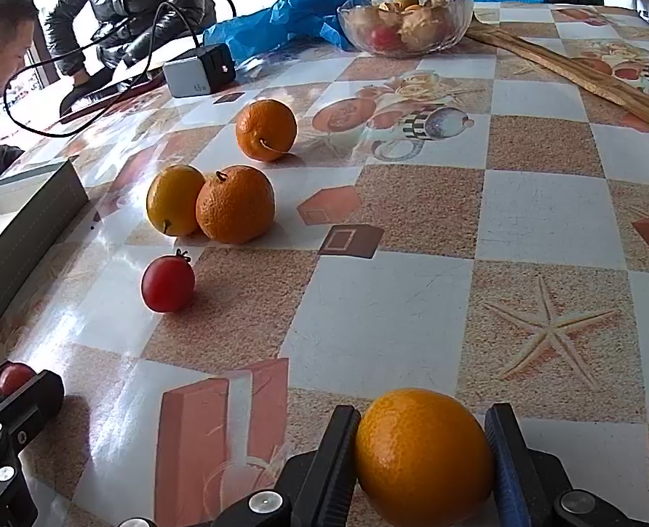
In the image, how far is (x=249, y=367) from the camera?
6.17 inches

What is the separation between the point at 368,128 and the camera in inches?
10.56

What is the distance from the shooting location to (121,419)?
0.504 ft

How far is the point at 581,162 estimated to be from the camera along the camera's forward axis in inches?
7.84

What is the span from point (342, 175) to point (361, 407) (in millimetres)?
135

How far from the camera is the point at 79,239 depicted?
0.259 meters

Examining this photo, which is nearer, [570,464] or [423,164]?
[570,464]

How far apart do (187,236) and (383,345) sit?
0.128 meters

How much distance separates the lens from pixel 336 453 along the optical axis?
0.091 m

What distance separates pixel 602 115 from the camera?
0.233 m

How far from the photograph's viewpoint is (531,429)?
0.113m

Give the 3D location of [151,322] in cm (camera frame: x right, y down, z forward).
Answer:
(-7.7, 2.4, 18.7)

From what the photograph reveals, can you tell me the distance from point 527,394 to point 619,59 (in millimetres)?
335

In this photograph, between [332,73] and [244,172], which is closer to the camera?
[244,172]

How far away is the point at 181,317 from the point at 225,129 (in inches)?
7.11

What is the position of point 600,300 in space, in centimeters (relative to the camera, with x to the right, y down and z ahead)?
(9.8, 1.2, 13.8)

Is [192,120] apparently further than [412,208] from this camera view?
Yes

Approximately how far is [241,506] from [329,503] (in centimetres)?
1.7

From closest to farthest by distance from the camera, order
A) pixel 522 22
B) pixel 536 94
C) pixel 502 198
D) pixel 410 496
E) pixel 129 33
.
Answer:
pixel 410 496, pixel 502 198, pixel 536 94, pixel 522 22, pixel 129 33

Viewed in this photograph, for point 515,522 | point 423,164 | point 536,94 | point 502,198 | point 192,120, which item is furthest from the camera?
point 192,120

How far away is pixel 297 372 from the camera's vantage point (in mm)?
149

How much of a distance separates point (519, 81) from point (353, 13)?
158 millimetres

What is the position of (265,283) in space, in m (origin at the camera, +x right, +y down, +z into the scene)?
(-0.025, 0.008, 0.187)
